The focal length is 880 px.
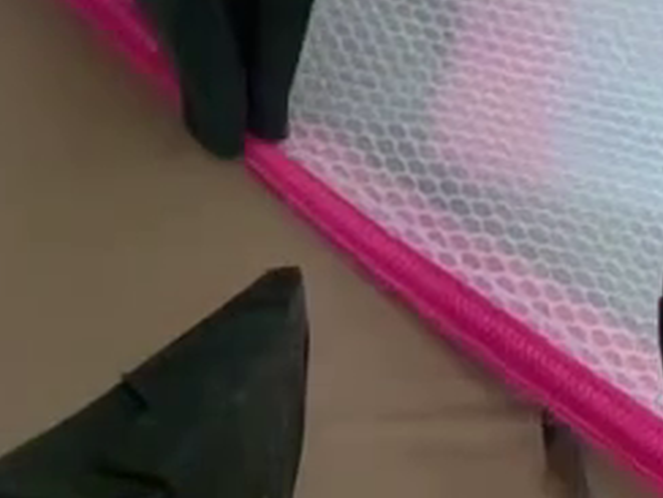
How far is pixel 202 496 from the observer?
0.068 m

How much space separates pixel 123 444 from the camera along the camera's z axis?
6.8 cm

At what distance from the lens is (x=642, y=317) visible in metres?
0.183

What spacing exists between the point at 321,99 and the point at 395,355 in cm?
5.9

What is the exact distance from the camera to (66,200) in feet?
0.540

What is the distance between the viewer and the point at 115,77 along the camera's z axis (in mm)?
179

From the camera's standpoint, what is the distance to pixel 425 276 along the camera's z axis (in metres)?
0.179

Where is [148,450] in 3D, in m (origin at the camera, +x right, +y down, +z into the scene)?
(-0.013, 0.014, 0.067)

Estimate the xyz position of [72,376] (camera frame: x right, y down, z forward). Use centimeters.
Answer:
(-4.3, 2.1, 15.3)

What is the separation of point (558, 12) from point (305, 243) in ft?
0.295

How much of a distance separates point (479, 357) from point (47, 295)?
0.081 metres

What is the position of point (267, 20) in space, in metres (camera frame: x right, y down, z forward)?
(-0.012, -0.044, 0.169)

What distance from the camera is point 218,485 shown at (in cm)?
7.2

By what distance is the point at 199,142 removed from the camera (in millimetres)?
179

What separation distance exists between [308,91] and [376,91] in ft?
0.050

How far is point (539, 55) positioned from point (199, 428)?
0.160m

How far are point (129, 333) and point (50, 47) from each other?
0.061 meters

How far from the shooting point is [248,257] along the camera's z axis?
0.563 feet
